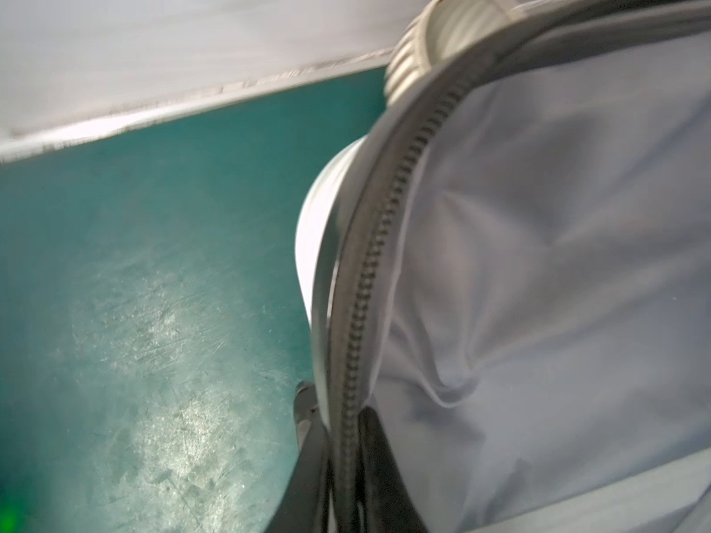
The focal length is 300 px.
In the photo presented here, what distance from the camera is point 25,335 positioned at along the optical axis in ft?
0.750

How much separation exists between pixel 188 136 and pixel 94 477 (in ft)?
0.891

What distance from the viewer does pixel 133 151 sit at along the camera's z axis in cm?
24.8

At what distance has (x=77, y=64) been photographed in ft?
0.776

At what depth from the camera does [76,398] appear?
0.763 feet

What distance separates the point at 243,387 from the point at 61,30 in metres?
0.316

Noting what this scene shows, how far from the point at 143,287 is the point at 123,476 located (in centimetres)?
14.2

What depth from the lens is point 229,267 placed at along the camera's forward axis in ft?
0.837

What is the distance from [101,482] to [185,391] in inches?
3.49

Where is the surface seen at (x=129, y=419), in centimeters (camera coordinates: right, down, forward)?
(-18.4, 11.6, 23.8)

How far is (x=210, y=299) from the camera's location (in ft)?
0.824

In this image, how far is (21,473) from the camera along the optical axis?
224 mm

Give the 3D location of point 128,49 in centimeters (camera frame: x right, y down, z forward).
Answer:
(-19.2, -17.2, 24.3)

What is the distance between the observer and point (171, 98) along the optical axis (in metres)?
0.251
